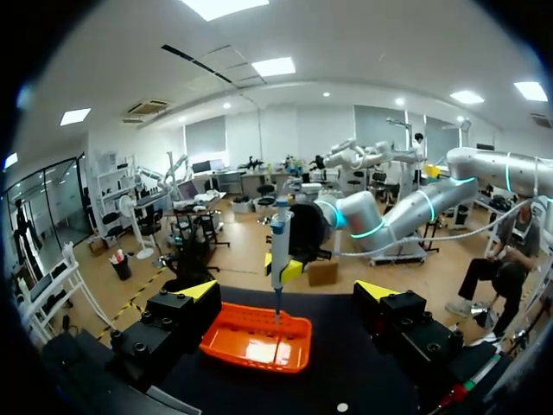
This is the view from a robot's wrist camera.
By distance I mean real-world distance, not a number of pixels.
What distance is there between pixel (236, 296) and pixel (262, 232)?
2.28 m
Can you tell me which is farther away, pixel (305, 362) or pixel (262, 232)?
pixel (262, 232)
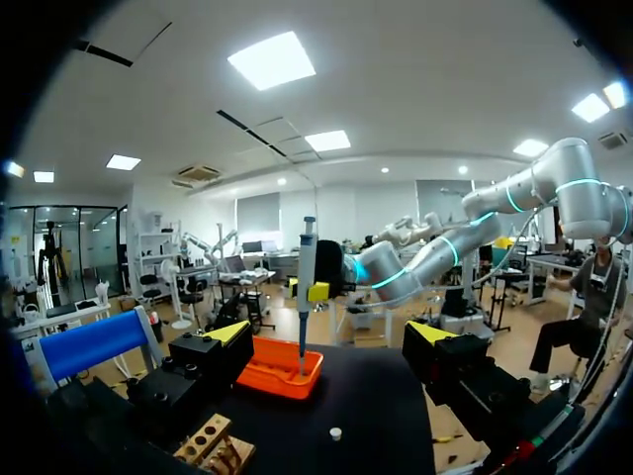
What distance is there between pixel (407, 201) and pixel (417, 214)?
0.40 m
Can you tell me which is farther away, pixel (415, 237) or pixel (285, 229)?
pixel (285, 229)
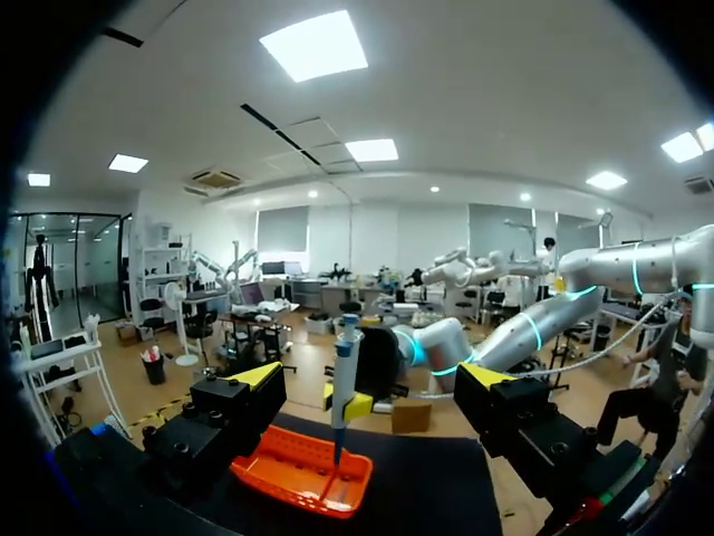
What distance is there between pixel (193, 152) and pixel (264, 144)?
1.00 m
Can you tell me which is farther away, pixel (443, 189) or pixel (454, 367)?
pixel (443, 189)
